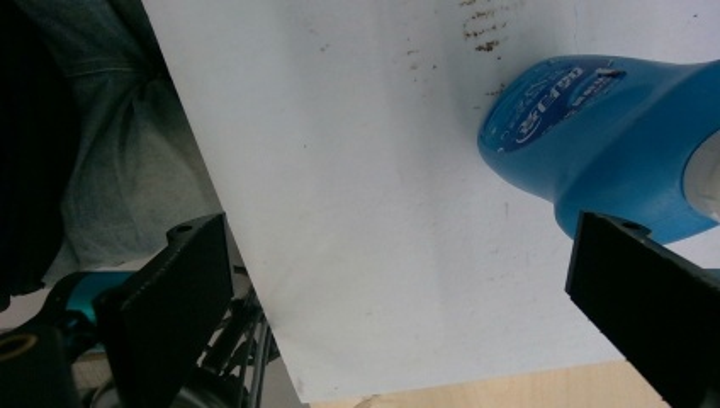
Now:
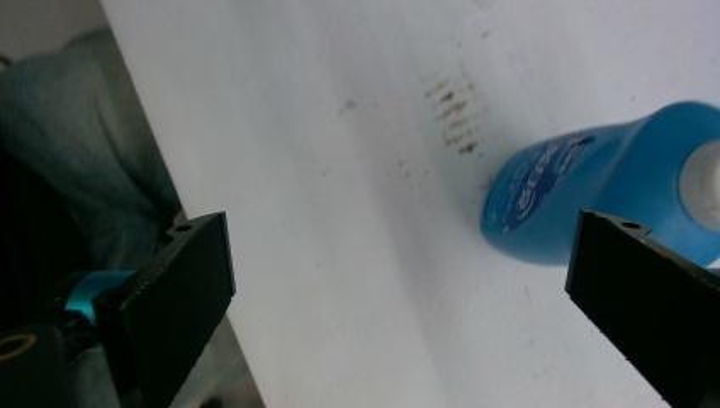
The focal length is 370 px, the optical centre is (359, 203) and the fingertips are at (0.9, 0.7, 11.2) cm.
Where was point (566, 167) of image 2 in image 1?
[583, 100]
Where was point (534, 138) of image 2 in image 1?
[563, 48]
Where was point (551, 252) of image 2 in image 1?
[537, 183]
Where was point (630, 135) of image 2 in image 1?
[666, 86]
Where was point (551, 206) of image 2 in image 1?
[553, 140]
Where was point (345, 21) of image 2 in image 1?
out of view
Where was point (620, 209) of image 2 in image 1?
[620, 170]
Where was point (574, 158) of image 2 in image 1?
[596, 92]
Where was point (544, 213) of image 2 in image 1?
[543, 145]
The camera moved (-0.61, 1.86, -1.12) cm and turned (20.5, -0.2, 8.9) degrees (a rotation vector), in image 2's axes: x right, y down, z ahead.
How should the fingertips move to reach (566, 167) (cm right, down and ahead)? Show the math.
Match in image 1: (583, 100)
Lens distortion: small
Corrected for the turn = (583, 100) rotated by (-20.5, 0.2, -8.9) degrees = (566, 203)
Disparity in y = 203 − 167 = 36 px
Pixels from centre = 203 − 203 = 0 px
Depth = (focal length × move down − pixels from centre × move ahead) / disparity = (370 × 1.86 − 0 × (-1.12)) / 36 = (688.2 − 0) / 36 = 688.2 / 36 = 19.1 cm
Right of the camera = (x − centre x) × depth / focal length = (566 − 359) × 19.1 / 370 = 10.7 cm
Down from the camera = (y − centre y) × depth / focal length = (167 − 203) × 19.1 / 370 = -1.9 cm
From the fingertips = (right, down, depth) − fingertips = (10.7, -1.9, 19.1) − (0.9, 0.7, 11.2) = (9.8, -2.6, 7.9) cm
Between the fingers? no
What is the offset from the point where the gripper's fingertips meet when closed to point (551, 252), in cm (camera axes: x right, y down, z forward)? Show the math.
Match in image 1: (537, 183)
Lens distortion: small
Corrected for the turn = (537, 183) rotated by (-20.5, 0.2, -8.9) degrees = (550, 289)
Disparity in y = 289 − 252 = 37 px
Pixels from centre = 289 − 203 = 86 px
Depth = (focal length × move down − pixels from centre × move ahead) / disparity = (370 × 1.86 − 86 × (-1.12)) / 37 = (688.2 − (-96.32)) / 37 = 784.52 / 37 = 21.2 cm
Right of the camera = (x − centre x) × depth / focal length = (551 − 359) × 21.2 / 370 = 11.0 cm
Down from the camera = (y − centre y) × depth / focal length = (252 − 203) × 21.2 / 370 = 2.8 cm
From the fingertips = (right, down, depth) − fingertips = (11.0, 2.8, 21.2) − (0.9, 0.7, 11.2) = (10.1, 2.1, 10.0) cm
Between the fingers? no
